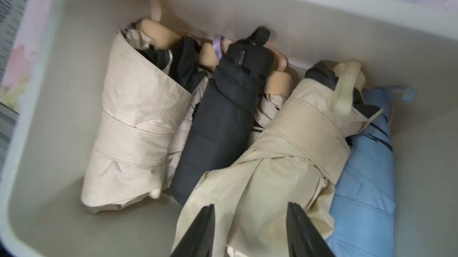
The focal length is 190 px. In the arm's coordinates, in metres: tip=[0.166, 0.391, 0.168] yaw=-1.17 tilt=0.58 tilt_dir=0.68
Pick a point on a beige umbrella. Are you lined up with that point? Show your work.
Beige umbrella: at (273, 161)
Going straight down, the gripper lands at: (255, 199)
Gap right in the image ~ 0.010 m
Gap up in the image ~ 0.020 m
Image right, in the arm's axes = (cos(yaw), sin(yaw)) = (cos(-1.17), sin(-1.17)) = (0.390, -0.921)
Image up, in the arm's axes = (-sin(yaw), cos(yaw)) = (0.921, 0.390)
Move = gap right * image right + gap up * image up = 0.010 * (0.390, -0.921) + 0.020 * (0.921, 0.390) = (0.022, -0.001) m
New position = tip + move = (0.166, 0.391) + (0.022, -0.001) = (0.188, 0.390) m
Distance to move = sqrt(0.022**2 + (-0.001)**2) = 0.022 m
Lined up (within 0.02 m)? 0.022 >= 0.02, so no
